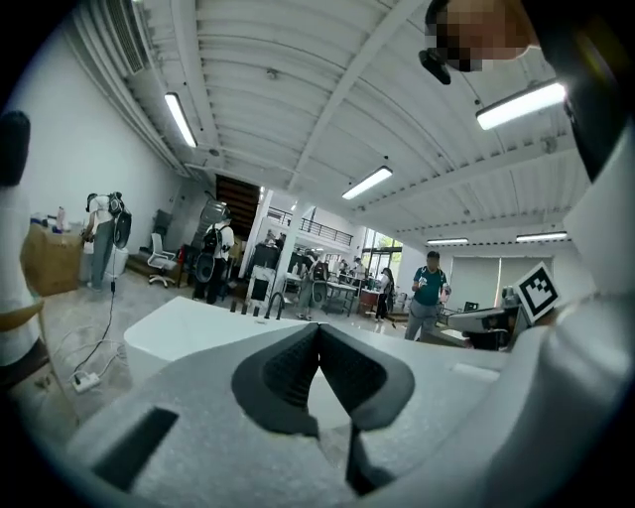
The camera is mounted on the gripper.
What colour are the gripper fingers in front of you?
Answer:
The gripper fingers are black.
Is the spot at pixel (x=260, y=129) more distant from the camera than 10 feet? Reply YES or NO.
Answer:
NO.
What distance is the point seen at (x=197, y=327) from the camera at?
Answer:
2.4 feet.
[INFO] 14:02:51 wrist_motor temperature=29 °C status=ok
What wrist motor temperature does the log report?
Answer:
29 °C
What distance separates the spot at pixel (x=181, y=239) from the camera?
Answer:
11.4 feet.
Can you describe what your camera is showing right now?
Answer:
A wide fisheye view past dark gripper fingers shows a large, bright workshop-like room with several people standing around, desks in the background and long lights on the ceiling.
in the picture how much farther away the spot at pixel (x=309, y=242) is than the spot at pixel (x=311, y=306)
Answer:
4.8 feet.
